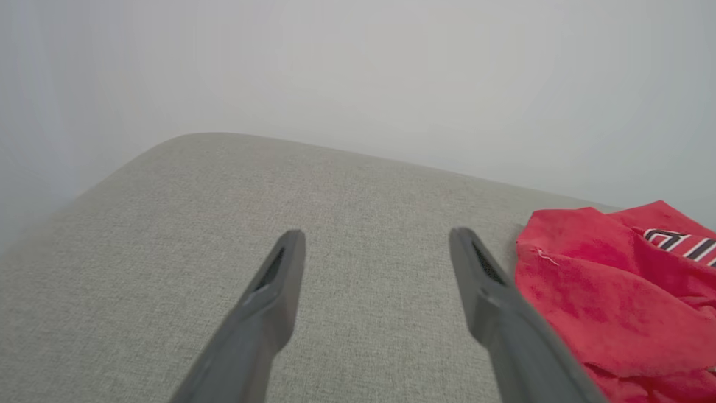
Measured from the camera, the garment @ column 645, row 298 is 22.5 centimeters away.
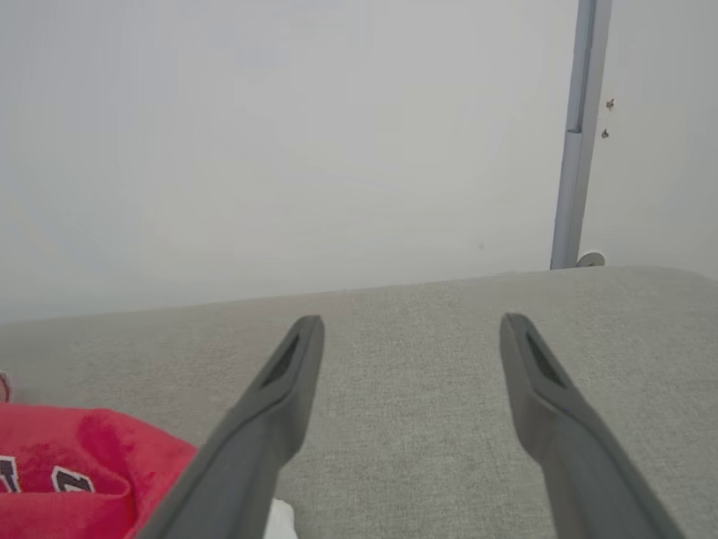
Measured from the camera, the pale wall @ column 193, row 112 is 50.2 centimeters away.
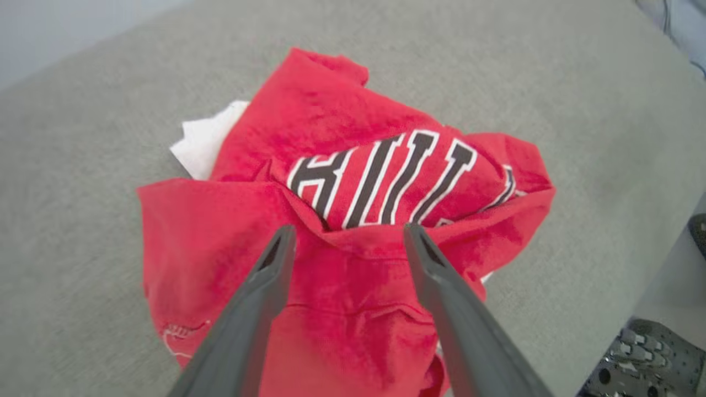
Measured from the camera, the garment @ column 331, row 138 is 16.9 centimeters away.
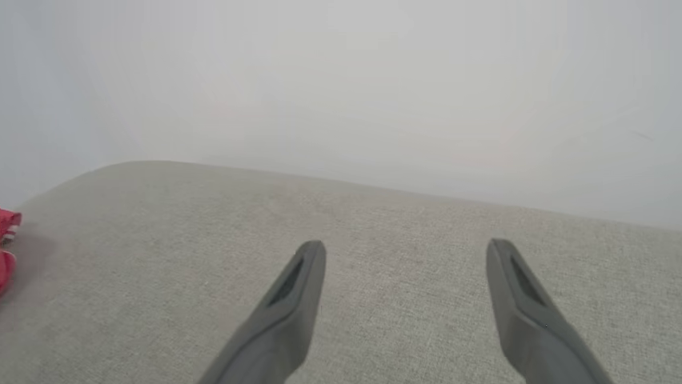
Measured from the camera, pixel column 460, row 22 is 43.0 centimeters away.
